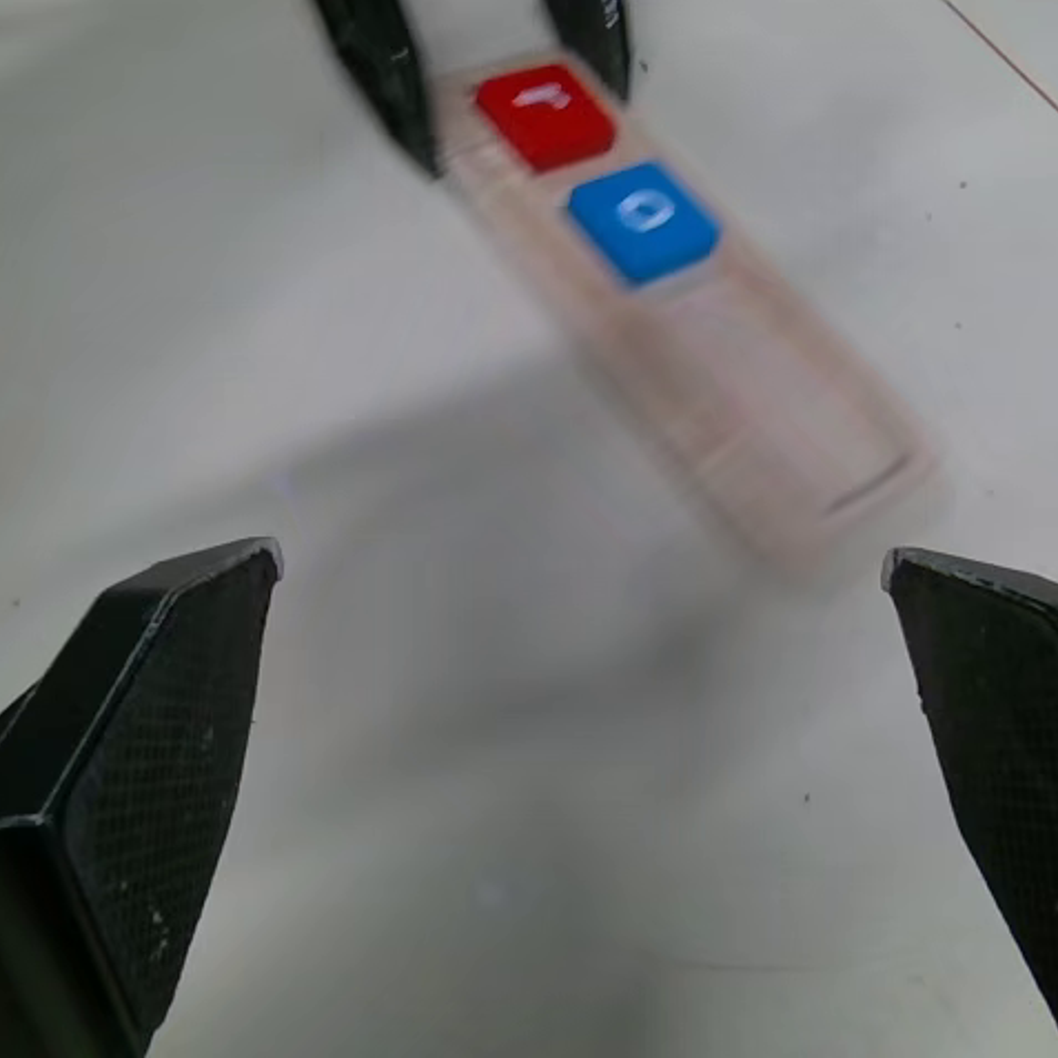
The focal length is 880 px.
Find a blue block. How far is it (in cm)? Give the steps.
Location: (637, 214)
Edge pixels: (607, 178), (684, 267)
Span in pixels = √((684 - 607)² + (267 - 178)²) = 118 px
Real span ≈ 3.6 cm
Distance from the camera = focal length × real span / span in pixels = 880 × 3.6 / 118 = 26.8 cm
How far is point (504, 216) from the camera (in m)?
0.257
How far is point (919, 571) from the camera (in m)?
0.096
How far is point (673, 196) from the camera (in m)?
0.261
